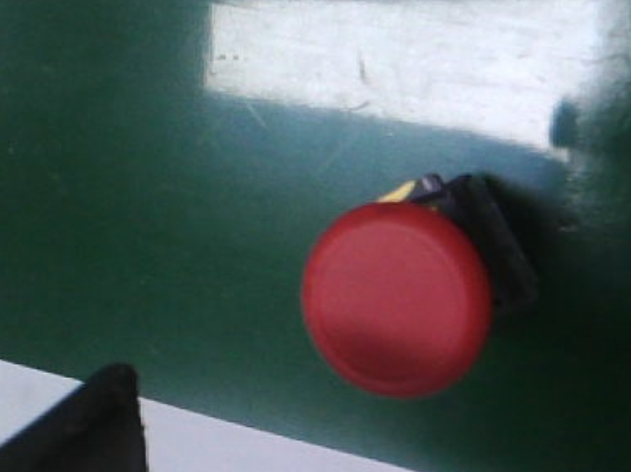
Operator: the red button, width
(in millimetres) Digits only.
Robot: 39
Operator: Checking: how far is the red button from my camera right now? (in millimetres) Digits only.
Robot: 162
